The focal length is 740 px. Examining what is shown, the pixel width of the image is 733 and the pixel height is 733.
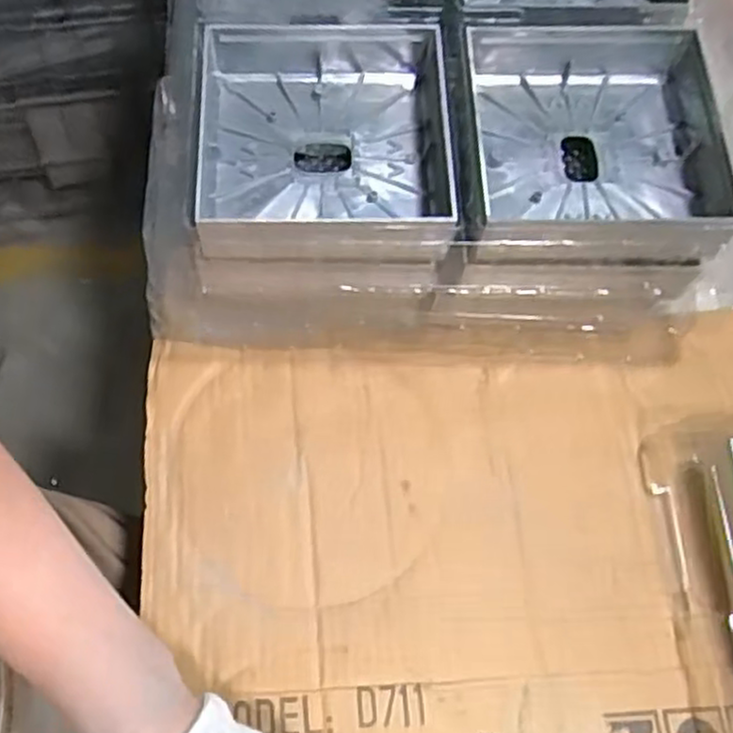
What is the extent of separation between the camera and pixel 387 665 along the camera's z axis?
0.395 meters

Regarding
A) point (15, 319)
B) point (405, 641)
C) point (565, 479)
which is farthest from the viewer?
point (15, 319)

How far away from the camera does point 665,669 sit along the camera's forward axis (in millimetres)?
410

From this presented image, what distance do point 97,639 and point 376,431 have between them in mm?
215

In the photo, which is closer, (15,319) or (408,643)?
(408,643)

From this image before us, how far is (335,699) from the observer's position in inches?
15.08

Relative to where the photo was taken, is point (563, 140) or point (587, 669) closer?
point (587, 669)

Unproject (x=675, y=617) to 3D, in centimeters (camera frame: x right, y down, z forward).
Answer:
(17.3, 14.2, 42.5)

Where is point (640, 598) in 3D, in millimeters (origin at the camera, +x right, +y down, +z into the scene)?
(155, 133, 429)

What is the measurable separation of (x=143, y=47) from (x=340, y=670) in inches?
40.43

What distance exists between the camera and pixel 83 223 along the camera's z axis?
1342 mm

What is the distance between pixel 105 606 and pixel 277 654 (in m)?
0.125

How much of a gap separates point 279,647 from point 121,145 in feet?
3.188

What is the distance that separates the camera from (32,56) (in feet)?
3.475

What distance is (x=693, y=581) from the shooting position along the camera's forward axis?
0.435 meters

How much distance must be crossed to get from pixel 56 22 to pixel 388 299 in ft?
2.922

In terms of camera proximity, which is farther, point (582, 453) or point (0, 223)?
point (0, 223)

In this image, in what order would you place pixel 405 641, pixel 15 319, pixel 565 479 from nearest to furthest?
pixel 405 641 < pixel 565 479 < pixel 15 319

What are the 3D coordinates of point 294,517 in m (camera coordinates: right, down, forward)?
(-0.042, 0.089, 0.433)

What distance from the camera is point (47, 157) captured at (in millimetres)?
1183

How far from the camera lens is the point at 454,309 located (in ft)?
1.505

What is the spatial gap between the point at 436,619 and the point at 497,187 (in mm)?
250

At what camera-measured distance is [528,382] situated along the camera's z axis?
1.564 ft
